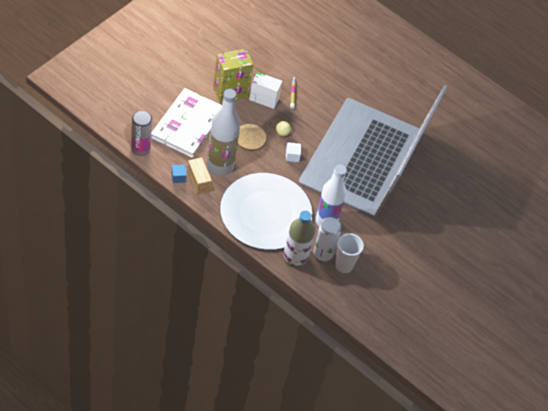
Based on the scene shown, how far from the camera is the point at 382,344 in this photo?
3.220 meters

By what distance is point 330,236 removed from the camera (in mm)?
3243

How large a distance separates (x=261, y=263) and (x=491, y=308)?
1.990 feet

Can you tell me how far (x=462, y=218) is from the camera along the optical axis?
3471 millimetres

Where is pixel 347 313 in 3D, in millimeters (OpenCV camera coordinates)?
(186, 275, 3260)

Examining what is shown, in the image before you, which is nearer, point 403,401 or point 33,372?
point 403,401

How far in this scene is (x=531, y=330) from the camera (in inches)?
129.73

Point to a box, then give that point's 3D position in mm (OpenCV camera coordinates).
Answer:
(233,74), at (-111, -360, 3514)

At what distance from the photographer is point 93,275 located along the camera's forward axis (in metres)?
3.186

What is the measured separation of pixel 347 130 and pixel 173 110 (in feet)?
1.596

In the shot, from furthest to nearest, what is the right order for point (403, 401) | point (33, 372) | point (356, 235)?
point (33, 372) → point (356, 235) → point (403, 401)

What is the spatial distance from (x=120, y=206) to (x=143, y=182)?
5.313ft

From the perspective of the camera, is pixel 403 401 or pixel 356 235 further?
pixel 356 235

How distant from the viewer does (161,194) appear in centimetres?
444.0

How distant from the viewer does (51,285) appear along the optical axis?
3424 mm

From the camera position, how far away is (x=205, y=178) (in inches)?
133.24

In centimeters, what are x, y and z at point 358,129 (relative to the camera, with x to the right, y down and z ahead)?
(23.6, -21.2, 359.0)

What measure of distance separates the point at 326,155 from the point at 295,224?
384 millimetres

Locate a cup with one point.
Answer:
[348,252]
